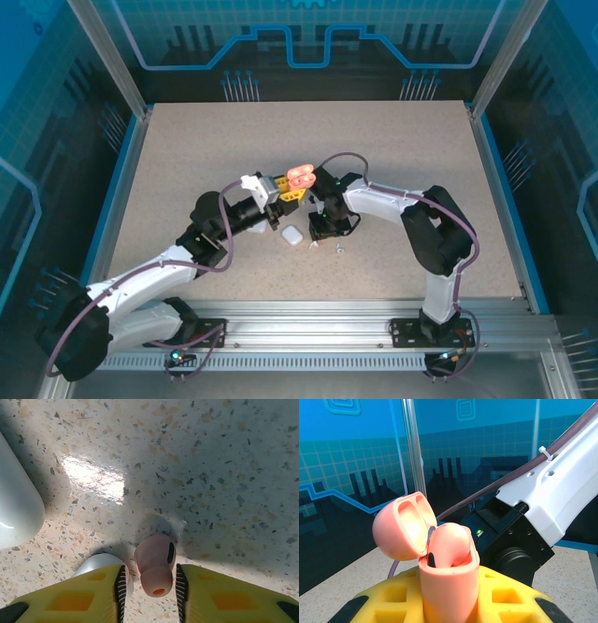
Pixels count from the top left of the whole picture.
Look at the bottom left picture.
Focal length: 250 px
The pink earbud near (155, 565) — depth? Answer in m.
roughly 0.089 metres

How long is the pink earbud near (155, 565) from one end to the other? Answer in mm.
roughly 23 millimetres

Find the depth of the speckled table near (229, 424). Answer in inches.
roughly 3.1 inches

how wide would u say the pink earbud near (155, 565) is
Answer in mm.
roughly 14 millimetres

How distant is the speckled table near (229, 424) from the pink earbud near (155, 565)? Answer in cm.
roughly 5.4 centimetres

